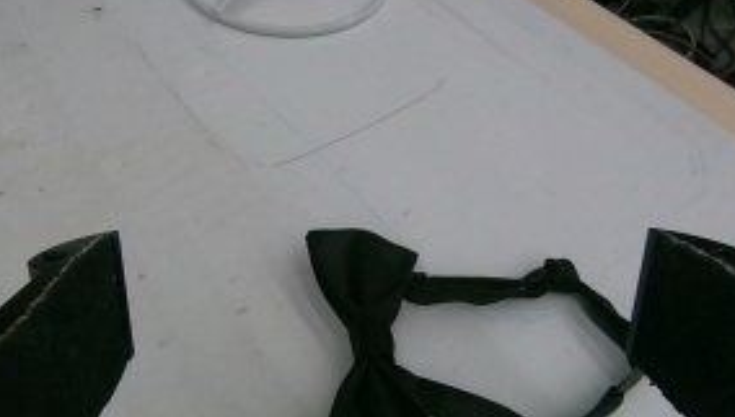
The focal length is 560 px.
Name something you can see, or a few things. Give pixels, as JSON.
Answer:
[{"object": "bow tie", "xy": [373, 361]}]

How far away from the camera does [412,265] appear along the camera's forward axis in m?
0.236

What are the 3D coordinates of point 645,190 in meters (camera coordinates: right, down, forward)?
(0.138, -0.009, 0.294)

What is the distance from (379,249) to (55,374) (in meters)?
0.172

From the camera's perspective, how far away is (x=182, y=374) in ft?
0.659

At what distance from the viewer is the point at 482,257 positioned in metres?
0.253

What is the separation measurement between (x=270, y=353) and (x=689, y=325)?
157 mm

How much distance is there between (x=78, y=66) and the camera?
297 mm

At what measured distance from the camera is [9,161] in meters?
0.250

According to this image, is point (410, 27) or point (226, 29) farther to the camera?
point (410, 27)

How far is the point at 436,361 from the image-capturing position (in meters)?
0.219

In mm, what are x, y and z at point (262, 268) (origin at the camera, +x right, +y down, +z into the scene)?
(-44, 25, 234)

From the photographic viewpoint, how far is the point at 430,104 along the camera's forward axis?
1.028ft

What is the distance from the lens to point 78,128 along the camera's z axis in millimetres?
269

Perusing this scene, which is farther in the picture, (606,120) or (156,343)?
(606,120)

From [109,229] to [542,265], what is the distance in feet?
0.624

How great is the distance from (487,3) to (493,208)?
17.6 centimetres

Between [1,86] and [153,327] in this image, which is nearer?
[153,327]
